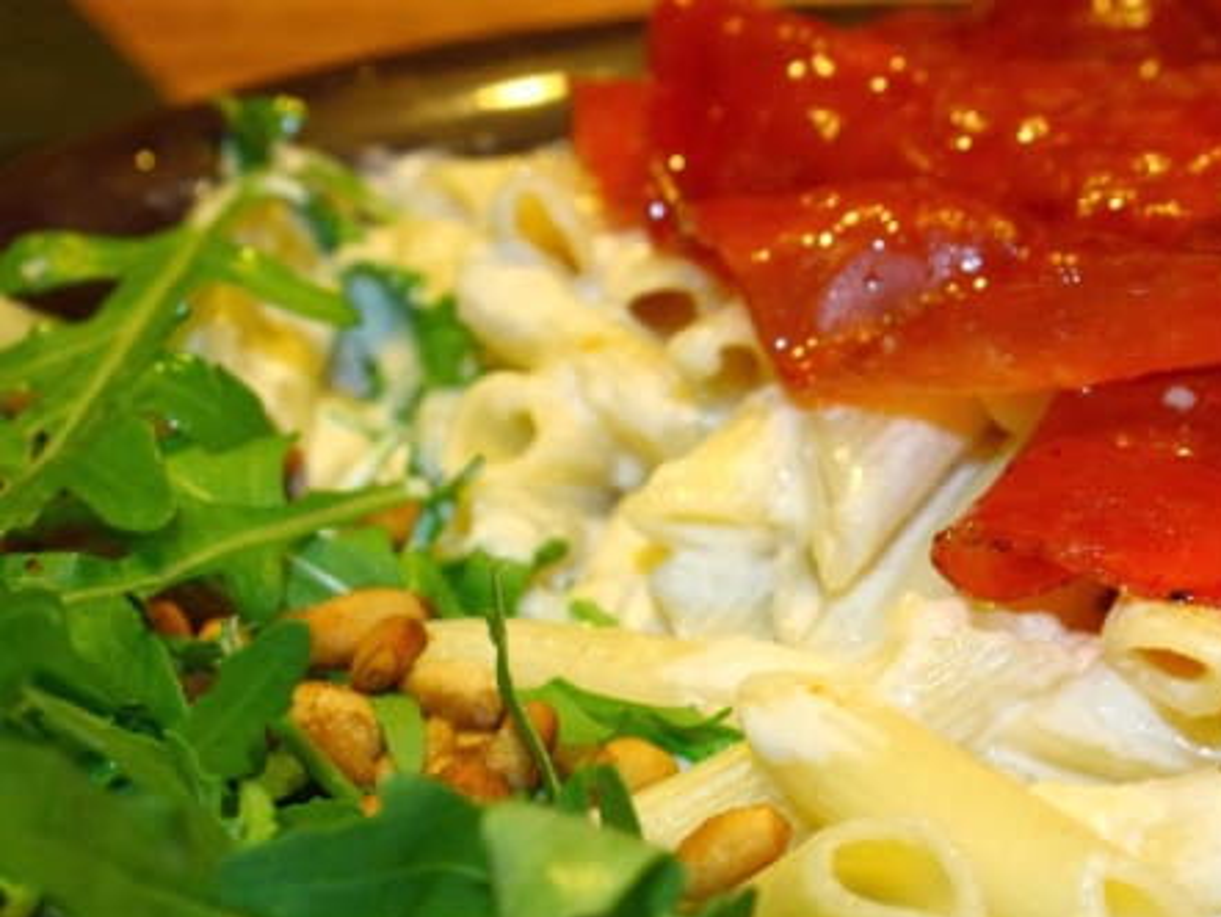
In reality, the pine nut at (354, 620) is 0.5 centimetres wide.
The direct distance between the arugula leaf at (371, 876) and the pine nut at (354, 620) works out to 8.2 centimetres.
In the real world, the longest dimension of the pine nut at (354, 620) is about 1.2 centimetres.
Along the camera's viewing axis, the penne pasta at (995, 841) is 32.0 centimetres out.
